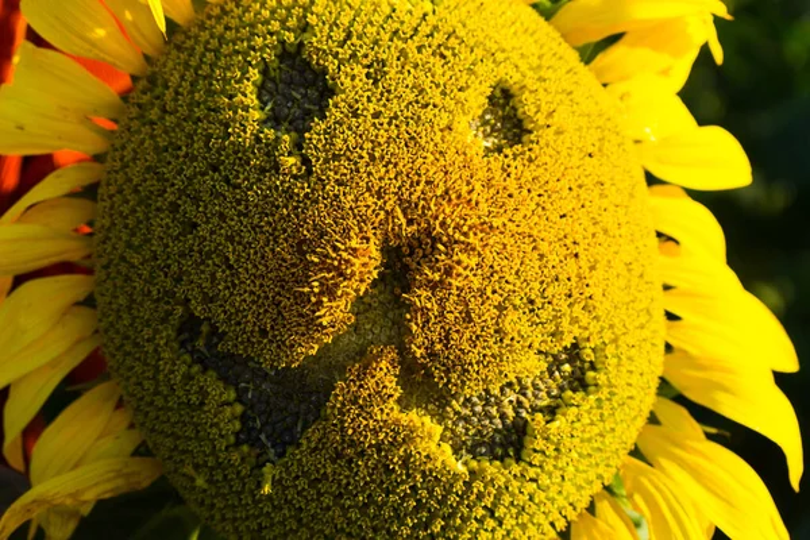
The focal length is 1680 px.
Depth to the yellow petal at (740, 400), please. In m, please. Return JSON. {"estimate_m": 0.600}
What's the depth to the point at (448, 386), in m? Return JSON. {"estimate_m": 0.521}
Length of the straight line joining the point at (510, 296) and the yellow petal at (740, 400), in m? Return JSON. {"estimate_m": 0.125}
Give the depth of the point at (361, 174) relative to the camera. In m, please. Return JSON. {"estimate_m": 0.512}
The point at (510, 296) — depth, in m? Return JSON. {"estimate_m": 0.519}
So how far away from us is the point at (481, 355) in this picture, in m? Return JSON. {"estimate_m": 0.520}
